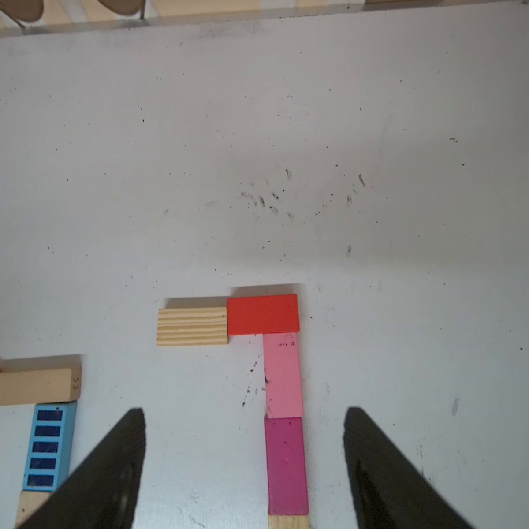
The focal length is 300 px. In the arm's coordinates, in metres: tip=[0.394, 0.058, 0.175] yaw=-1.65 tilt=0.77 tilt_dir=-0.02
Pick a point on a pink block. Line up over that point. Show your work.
Pink block: pixel (284, 397)
Spot straight below the gripper: (250, 384)
Gap right in the picture ≈ 0.027 m
Gap up in the picture ≈ -0.008 m
Picture right, in the arm's axes = (cos(yaw), sin(yaw)) = (cos(-1.65), sin(-1.65)) = (-0.079, -0.997)
Picture up, in the arm's axes = (-sin(yaw), cos(yaw)) = (0.997, -0.079)
Move = gap right × picture right + gap up × picture up = 0.027 × (-0.079, -0.997) + (-0.008) × (0.997, -0.079) = (-0.010, -0.026) m
New position = tip + move = (0.394, 0.058) + (-0.010, -0.026) = (0.384, 0.032) m
Distance to move = √((-0.010)² + (-0.026)²) = 0.028 m
Lined up to begin with (within 0.02 m)? 0.028 ≥ 0.02, so no
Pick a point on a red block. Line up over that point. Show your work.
Red block: pixel (264, 314)
Spot straight below the gripper: (250, 384)
Gap right in the picture ≈ 0.012 m
Gap up in the picture ≈ 0.055 m
Picture right, in the arm's axes = (cos(yaw), sin(yaw)) = (cos(-1.65), sin(-1.65)) = (-0.079, -0.997)
Picture up, in the arm's axes = (-sin(yaw), cos(yaw)) = (0.997, -0.079)
Move = gap right × picture right + gap up × picture up = 0.012 × (-0.079, -0.997) + 0.055 × (0.997, -0.079) = (0.054, -0.016) m
New position = tip + move = (0.394, 0.058) + (0.054, -0.016) = (0.448, 0.042) m
Distance to move = √(0.054² + (-0.016)²) = 0.056 m
Lined up to begin with (within 0.02 m)? 0.056 ≥ 0.02, so no
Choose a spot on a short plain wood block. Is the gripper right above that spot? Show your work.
Short plain wood block: pixel (40, 386)
Spot straight below the gripper: (250, 384)
Gap right in the picture ≈ -0.182 m
Gap up in the picture ≈ -0.002 m
Picture right, in the arm's axes = (cos(yaw), sin(yaw)) = (cos(-1.65), sin(-1.65)) = (-0.079, -0.997)
Picture up, in the arm's axes = (-sin(yaw), cos(yaw)) = (0.997, -0.079)
Move = gap right × picture right + gap up × picture up = -0.182 × (-0.079, -0.997) + (-0.002) × (0.997, -0.079) = (0.012, 0.182) m
New position = tip + move = (0.394, 0.058) + (0.012, 0.182) = (0.406, 0.240) m
Distance to move = √(0.012² + 0.182²) = 0.182 m
Lined up (within 0.02 m)? 0.182 ≥ 0.02, so no
